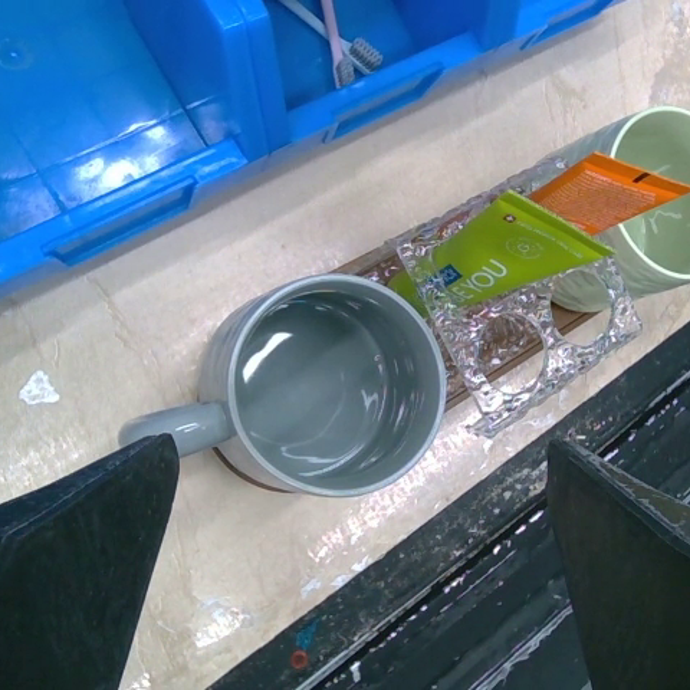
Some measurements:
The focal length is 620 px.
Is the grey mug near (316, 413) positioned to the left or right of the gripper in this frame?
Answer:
In the photo, the grey mug near (316, 413) is found to the left of the gripper.
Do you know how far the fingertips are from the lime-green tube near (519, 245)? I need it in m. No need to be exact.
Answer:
The straight-line distance between the gripper tips and the lime-green tube near (519, 245) is 0.12 metres.
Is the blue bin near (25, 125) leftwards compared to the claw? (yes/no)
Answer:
yes
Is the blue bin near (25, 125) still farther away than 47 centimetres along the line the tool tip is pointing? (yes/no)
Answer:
no
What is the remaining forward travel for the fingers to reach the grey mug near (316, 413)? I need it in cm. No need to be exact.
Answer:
Ignoring sideways offset, the grey mug near (316, 413) is ahead of the fingertips along the tool axis by 11 centimetres.
